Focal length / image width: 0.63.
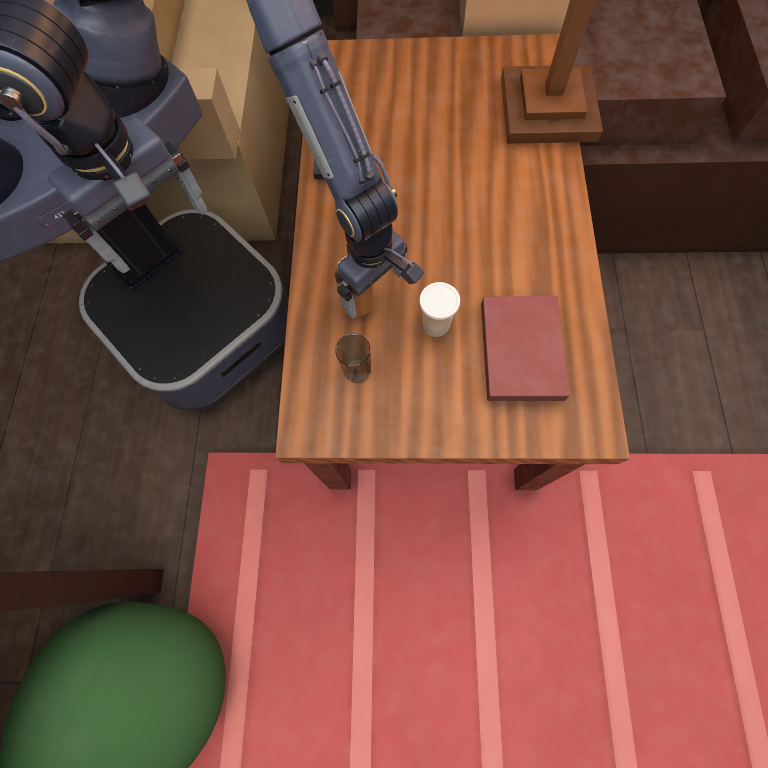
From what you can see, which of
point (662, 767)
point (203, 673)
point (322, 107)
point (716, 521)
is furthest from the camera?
point (716, 521)

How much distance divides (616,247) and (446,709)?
4.730 ft

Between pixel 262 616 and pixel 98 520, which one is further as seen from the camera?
pixel 98 520

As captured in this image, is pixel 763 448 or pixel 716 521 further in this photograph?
pixel 763 448

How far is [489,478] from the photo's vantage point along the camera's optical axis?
4.560 ft

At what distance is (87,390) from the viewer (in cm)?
155.1

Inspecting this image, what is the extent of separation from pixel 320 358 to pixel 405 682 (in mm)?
858

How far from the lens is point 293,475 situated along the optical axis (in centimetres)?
141.2

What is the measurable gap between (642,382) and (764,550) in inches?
20.90

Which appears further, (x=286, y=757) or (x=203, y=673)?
(x=286, y=757)

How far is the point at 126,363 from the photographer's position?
130.2 centimetres

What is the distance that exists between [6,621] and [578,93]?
1937 mm

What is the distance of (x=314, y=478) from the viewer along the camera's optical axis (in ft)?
4.62

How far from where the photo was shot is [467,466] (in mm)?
1403

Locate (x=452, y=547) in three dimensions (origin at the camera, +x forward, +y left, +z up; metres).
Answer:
(1.331, -0.184, -0.440)

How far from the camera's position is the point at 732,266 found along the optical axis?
1619 mm

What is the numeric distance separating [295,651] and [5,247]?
1.08 metres

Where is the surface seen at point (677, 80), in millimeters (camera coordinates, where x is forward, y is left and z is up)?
(1185, -703, 727)

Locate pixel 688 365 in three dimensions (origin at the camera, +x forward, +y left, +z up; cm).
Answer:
(150.9, -92.9, 5.6)

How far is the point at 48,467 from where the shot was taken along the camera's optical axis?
1471 mm

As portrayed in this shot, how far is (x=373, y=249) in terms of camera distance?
0.74 m

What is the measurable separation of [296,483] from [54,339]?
3.136 feet

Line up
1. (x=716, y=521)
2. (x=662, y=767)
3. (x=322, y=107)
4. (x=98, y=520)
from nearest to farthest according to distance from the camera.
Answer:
1. (x=322, y=107)
2. (x=662, y=767)
3. (x=716, y=521)
4. (x=98, y=520)
